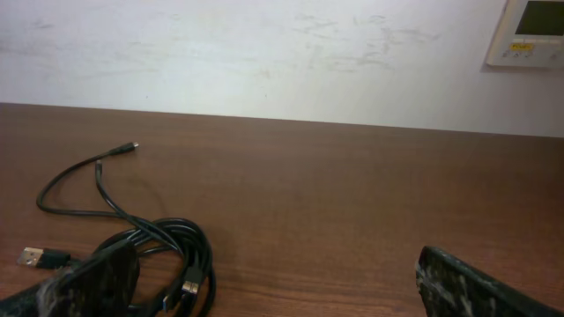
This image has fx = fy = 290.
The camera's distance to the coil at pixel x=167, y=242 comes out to 30.3 centimetres.
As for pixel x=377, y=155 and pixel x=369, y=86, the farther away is pixel x=369, y=86.
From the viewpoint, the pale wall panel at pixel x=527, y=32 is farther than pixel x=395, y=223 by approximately 15.4 centimetres.
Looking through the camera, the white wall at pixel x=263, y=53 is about 57.7 centimetres away.
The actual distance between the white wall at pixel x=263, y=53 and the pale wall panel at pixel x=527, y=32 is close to 48.6 centimetres.
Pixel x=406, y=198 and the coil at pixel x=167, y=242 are 31.9 centimetres apart.
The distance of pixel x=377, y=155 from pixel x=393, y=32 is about 23.9 centimetres.
